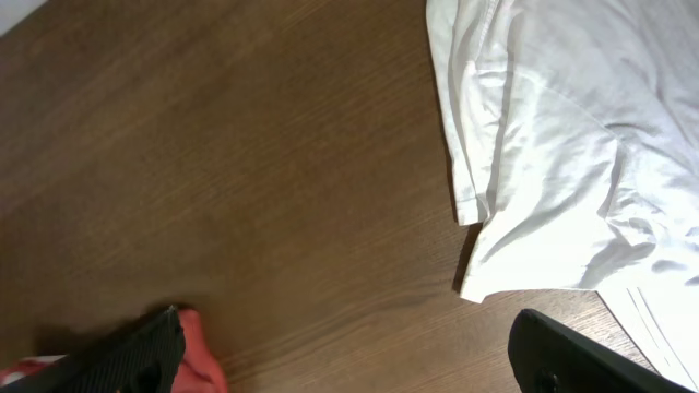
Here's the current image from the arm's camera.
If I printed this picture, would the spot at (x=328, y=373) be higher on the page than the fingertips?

No.

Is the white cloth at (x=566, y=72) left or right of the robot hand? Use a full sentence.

To grasp the white cloth at (x=566, y=72), the jaws have to slide right.

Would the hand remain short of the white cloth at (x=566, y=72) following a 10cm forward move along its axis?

yes

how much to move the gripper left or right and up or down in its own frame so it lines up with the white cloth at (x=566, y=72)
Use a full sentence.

It's 17.6cm to the right and 4.4cm up in the gripper's frame.

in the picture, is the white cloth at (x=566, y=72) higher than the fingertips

Yes.

